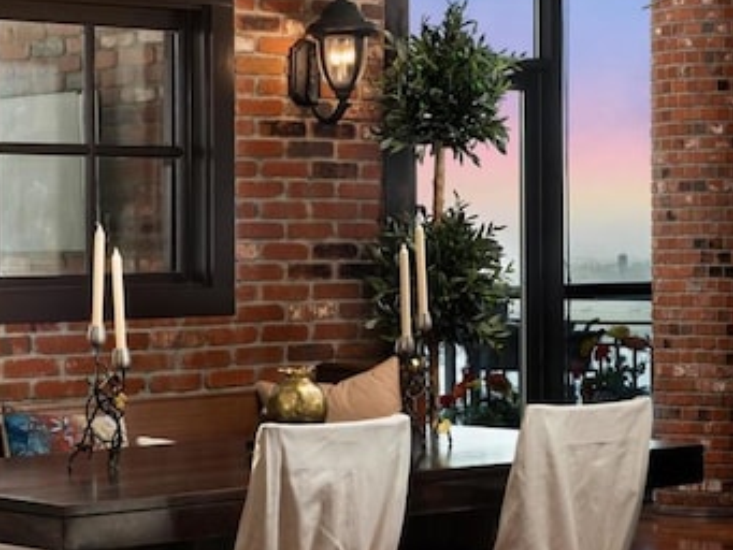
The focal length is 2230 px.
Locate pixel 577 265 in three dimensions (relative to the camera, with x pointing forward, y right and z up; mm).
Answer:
(11265, 1058, 49)

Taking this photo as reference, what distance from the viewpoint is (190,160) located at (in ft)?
24.0

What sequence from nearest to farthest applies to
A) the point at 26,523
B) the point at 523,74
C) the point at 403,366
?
1. the point at 26,523
2. the point at 403,366
3. the point at 523,74

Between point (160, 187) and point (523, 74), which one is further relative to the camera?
point (523, 74)

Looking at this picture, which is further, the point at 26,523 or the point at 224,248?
the point at 224,248

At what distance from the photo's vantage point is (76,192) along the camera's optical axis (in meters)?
7.08

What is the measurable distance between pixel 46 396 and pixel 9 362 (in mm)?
167

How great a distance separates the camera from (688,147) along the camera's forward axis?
428 inches

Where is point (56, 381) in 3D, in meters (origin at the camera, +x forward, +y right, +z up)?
(6.89, -0.96, -0.33)

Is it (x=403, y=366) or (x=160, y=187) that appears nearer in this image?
(x=403, y=366)

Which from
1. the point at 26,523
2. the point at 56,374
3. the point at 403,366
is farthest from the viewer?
the point at 56,374

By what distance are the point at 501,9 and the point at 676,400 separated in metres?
2.09

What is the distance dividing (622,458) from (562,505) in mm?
231

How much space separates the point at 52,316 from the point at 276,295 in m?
0.92

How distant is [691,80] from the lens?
10.9 metres

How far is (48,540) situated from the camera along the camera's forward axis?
456 cm

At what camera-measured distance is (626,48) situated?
11.4 metres

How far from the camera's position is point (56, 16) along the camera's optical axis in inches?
274

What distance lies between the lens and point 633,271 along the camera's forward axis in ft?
37.3

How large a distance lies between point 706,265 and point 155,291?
14.3 ft

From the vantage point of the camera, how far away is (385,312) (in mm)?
7682

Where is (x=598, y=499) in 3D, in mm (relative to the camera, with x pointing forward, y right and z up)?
(5346, 551, -534)

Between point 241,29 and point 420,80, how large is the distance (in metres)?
0.64
